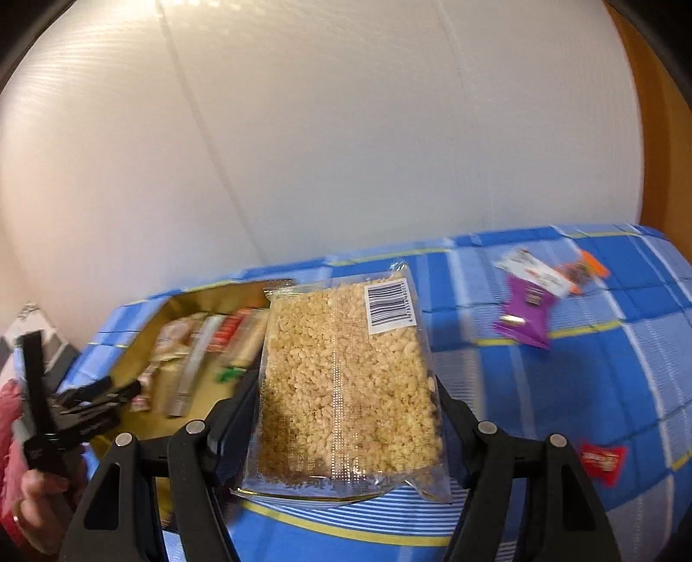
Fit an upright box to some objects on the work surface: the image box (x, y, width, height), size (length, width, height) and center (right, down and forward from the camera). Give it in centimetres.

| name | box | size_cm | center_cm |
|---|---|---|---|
| purple candy wrapper | [493, 275, 63, 74] | [5.2, 5.0, 2.8] | [15.6, 2.6, 18.8] |

